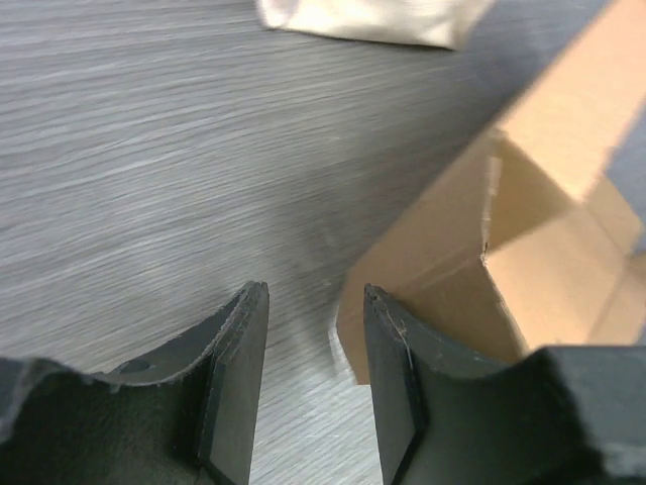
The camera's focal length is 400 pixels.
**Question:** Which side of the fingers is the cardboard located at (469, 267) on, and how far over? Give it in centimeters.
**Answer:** Right by 4.2 centimeters

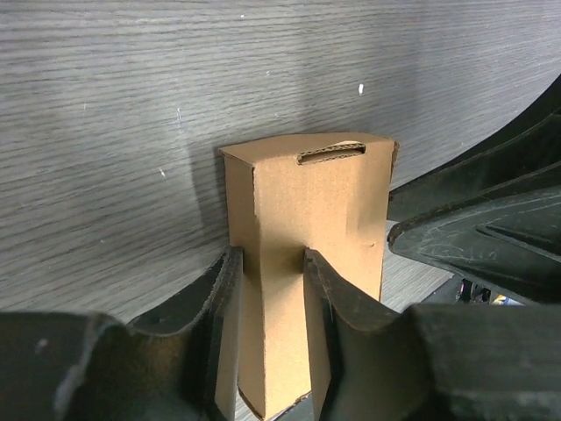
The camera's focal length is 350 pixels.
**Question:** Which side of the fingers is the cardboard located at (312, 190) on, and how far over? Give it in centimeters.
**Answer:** Right by 1.6 centimeters

